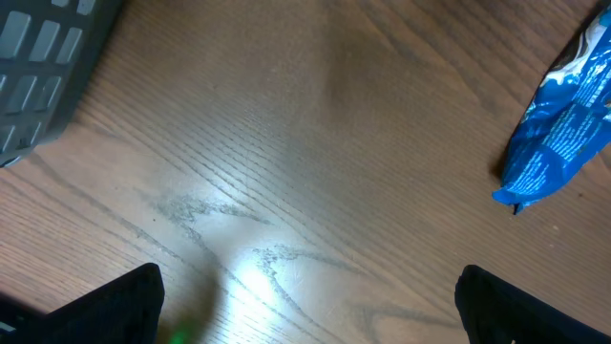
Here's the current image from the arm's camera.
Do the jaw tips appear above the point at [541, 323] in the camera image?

yes

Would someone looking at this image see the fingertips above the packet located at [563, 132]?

no

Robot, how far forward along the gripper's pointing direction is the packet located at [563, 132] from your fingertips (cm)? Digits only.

16.8

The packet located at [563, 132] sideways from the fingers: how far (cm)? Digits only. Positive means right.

20.9

